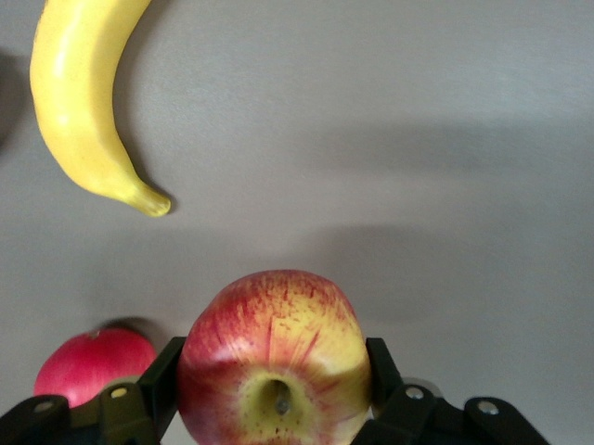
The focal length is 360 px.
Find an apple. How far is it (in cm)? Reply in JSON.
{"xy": [275, 371], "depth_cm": 11.4}
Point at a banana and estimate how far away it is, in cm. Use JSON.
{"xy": [81, 34], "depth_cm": 19.4}
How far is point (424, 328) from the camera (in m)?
0.27
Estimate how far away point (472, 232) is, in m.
0.25
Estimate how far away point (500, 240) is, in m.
0.25
